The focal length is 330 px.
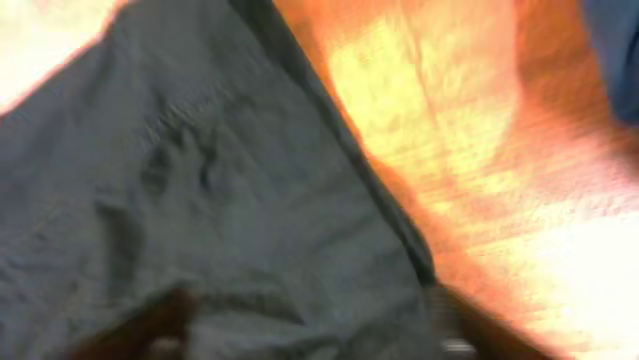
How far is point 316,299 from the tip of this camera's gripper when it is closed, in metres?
0.10

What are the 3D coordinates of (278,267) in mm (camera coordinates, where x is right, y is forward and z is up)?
(-23, 195, -53)

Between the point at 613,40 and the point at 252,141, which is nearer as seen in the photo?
the point at 613,40

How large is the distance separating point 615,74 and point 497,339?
0.11 metres

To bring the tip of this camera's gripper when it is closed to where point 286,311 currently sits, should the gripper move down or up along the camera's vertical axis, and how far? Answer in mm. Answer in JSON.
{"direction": "down", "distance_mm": 47}

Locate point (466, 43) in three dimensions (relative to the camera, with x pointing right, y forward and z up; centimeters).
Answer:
(6.9, 14.8, 6.2)

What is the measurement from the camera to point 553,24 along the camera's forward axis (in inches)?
5.46

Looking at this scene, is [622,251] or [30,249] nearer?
[622,251]

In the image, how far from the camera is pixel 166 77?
7.27 inches

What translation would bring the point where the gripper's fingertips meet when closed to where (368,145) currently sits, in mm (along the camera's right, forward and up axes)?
(27, 74, 52)

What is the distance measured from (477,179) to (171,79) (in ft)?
0.57

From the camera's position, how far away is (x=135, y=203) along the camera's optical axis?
8.18 inches

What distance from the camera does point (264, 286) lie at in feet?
0.65

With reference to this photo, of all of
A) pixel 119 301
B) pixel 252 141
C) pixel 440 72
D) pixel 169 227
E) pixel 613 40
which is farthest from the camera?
pixel 119 301

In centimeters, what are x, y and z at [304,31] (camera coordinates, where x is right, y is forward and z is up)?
(-0.6, 16.3, 7.4)

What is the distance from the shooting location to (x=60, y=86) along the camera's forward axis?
0.20 meters

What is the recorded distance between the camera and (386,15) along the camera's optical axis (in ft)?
0.50

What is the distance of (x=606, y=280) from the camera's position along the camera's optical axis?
0.517 feet

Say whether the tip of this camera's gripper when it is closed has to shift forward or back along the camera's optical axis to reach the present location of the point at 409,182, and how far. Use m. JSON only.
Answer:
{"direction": "forward", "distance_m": 0.073}

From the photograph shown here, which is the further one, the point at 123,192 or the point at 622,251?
the point at 123,192

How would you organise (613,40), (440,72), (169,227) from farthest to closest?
(169,227), (440,72), (613,40)

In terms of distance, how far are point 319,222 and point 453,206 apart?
71 mm

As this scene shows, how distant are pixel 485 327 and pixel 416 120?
11.3 cm

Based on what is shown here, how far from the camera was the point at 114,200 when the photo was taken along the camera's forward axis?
0.21 meters

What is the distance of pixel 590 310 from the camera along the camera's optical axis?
0.532 feet

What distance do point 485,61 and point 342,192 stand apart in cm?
9.2

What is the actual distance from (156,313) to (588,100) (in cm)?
18.4
